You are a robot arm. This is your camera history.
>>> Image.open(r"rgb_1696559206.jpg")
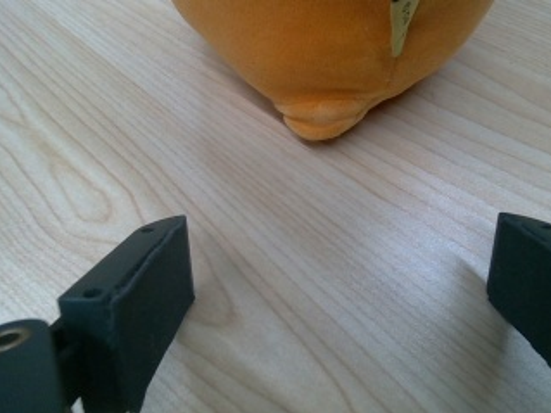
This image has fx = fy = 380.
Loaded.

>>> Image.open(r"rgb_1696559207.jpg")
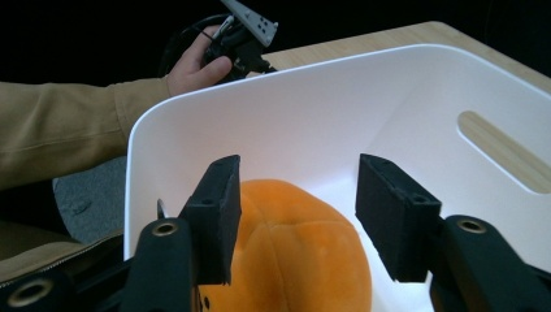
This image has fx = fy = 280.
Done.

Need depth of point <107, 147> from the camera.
Approx. 33.0 centimeters.
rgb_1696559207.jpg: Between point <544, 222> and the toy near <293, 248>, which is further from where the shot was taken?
Point <544, 222>.
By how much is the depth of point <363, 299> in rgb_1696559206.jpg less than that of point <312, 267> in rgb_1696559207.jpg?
2.6 centimeters.
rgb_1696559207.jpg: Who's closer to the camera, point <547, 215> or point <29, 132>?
Point <547, 215>.
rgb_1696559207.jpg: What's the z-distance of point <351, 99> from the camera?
Approx. 24.8 centimeters.
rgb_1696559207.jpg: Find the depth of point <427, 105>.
Approx. 25.8 centimeters.
